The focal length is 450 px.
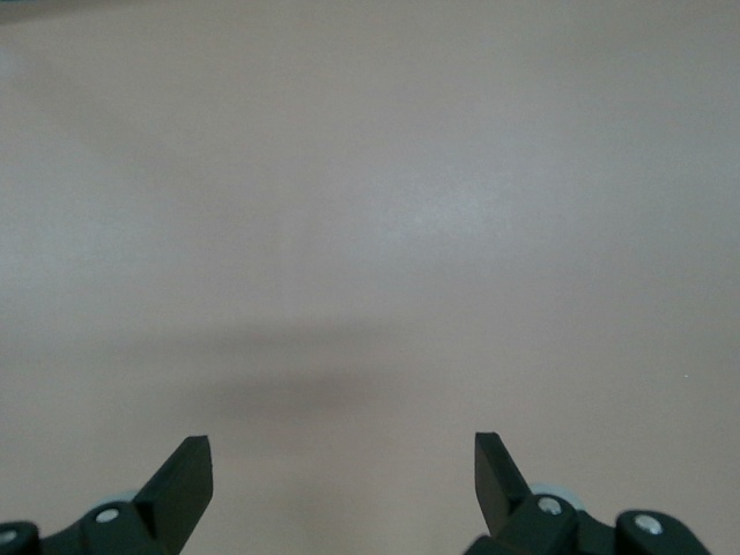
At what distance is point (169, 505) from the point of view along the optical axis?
120mm

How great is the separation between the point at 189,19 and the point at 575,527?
2.424 feet

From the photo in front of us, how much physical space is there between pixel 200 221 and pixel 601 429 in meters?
0.657

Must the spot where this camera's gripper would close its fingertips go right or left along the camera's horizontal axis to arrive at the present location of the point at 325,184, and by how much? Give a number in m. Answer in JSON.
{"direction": "left", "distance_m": 0.056}

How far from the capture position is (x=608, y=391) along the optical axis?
643 millimetres

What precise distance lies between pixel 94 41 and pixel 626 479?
3.268ft

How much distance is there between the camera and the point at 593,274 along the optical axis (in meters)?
0.631

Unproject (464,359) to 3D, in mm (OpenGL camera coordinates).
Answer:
(132, -115, -648)

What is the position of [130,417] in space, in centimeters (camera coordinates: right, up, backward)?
(-36.6, -20.9, -67.0)

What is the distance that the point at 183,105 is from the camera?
0.633 metres

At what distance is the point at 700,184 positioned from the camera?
616 millimetres

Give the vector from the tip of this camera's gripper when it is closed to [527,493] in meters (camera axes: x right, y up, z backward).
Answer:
(0.051, 0.004, 0.048)

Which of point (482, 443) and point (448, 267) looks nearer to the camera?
point (482, 443)

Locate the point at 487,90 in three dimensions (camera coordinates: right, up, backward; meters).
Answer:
(0.158, 0.261, -0.616)

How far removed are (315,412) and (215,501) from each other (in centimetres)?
20.9

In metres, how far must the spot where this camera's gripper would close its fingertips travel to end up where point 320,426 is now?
0.526

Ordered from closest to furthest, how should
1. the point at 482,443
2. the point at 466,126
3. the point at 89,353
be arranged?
1. the point at 482,443
2. the point at 466,126
3. the point at 89,353

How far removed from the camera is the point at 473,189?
62.8 centimetres

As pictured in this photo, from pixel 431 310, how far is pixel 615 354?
0.891ft

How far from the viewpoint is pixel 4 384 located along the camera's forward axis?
0.672 metres

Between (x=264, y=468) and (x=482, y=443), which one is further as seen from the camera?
(x=264, y=468)

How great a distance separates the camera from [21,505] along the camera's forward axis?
68.6 cm

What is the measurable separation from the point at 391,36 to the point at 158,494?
2.099 ft

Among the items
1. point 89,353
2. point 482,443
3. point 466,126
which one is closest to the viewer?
point 482,443

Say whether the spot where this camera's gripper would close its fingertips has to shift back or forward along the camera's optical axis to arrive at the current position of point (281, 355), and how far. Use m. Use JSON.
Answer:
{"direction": "forward", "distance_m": 0.492}

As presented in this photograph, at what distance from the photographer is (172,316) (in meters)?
0.657
